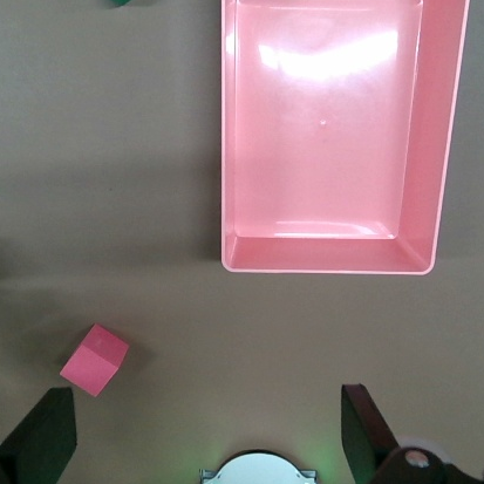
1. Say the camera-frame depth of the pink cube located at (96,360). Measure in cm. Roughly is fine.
61 centimeters
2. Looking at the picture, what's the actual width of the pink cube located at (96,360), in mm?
62 millimeters
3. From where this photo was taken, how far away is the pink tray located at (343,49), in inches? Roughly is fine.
21 inches
